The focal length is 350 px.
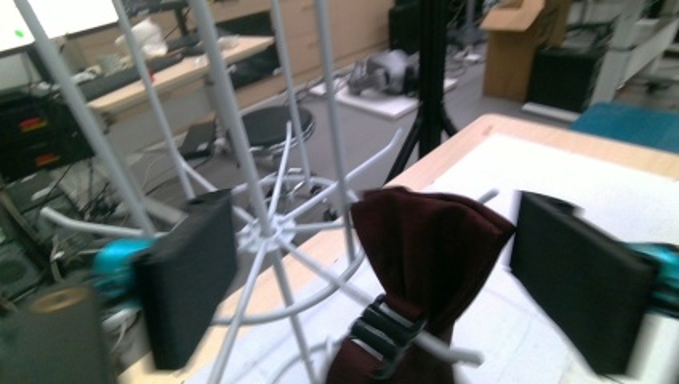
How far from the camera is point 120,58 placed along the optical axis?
142.8 centimetres

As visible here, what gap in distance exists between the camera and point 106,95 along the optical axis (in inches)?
45.30

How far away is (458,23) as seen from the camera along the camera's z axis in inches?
136.42

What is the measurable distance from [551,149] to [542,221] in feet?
1.875

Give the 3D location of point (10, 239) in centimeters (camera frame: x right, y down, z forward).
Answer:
(-103.6, 14.9, 108.7)

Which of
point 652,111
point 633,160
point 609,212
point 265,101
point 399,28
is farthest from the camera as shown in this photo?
point 399,28

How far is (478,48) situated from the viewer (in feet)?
10.493

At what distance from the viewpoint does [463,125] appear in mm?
2030

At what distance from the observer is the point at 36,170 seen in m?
2.174

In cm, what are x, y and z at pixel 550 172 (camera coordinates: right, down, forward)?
(31.5, -3.0, 51.7)

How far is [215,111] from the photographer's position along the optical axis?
75.45 inches

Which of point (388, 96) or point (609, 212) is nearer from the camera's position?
point (609, 212)

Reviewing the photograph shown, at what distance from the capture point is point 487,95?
2.332 metres

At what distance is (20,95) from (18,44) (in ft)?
3.533

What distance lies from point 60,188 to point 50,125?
1.085 meters

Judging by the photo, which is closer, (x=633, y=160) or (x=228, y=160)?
(x=633, y=160)

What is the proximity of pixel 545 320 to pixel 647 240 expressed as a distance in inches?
7.05
